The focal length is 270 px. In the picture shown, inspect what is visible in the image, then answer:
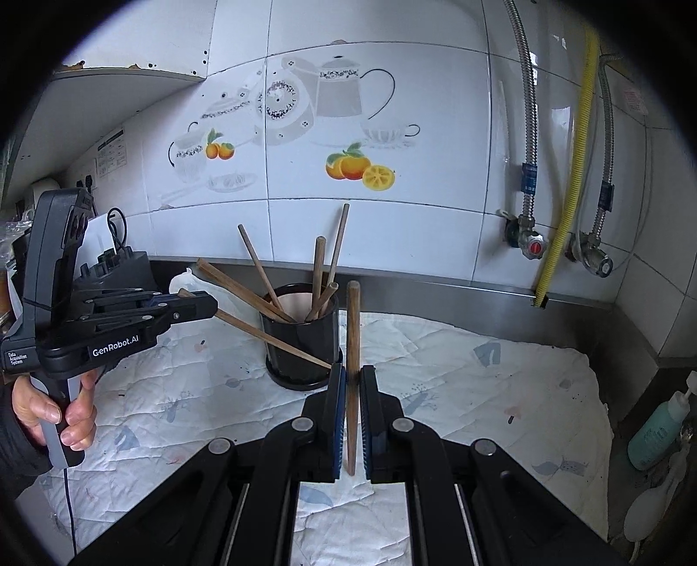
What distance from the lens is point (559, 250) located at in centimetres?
30.8

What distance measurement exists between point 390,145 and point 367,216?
0.368 feet

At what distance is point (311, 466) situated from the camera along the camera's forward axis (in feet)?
0.216

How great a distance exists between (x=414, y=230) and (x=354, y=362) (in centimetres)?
29.2

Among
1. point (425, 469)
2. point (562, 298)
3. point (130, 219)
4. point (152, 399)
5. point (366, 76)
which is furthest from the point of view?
point (130, 219)

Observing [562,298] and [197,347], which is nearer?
[562,298]

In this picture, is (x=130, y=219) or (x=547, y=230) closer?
(x=547, y=230)

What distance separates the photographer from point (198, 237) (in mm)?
462

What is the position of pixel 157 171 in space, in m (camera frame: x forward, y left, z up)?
(0.403, 0.403, 0.271)

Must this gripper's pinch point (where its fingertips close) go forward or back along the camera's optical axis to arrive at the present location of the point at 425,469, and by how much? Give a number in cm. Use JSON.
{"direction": "back", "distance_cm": 7.2}

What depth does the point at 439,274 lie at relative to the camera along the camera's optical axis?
39.8 centimetres

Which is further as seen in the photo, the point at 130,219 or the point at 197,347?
the point at 130,219

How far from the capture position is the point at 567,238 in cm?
30.7

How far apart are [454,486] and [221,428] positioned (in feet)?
1.037

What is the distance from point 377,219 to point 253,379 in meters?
0.295

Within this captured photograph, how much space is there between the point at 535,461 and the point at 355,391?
285 millimetres

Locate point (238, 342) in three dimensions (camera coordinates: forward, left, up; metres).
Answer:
(0.426, 0.191, -0.072)

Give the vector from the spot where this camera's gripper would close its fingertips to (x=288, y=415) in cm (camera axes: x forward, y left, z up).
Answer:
(17.6, 7.8, -10.7)

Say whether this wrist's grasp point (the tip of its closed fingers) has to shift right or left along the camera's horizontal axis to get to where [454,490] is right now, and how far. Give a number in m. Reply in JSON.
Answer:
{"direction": "right", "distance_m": 0.024}

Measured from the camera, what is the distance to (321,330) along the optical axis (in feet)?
1.030

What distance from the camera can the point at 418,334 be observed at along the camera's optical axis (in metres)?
0.399

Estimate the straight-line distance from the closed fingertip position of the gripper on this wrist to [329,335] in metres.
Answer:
0.200

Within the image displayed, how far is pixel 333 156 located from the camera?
0.344m

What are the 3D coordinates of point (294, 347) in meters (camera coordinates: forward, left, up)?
(0.312, 0.066, -0.056)

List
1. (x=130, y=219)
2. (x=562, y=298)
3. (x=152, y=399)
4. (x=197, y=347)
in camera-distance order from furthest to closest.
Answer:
(x=130, y=219)
(x=197, y=347)
(x=562, y=298)
(x=152, y=399)

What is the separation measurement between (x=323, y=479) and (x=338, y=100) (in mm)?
408

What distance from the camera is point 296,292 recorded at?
15.09 inches
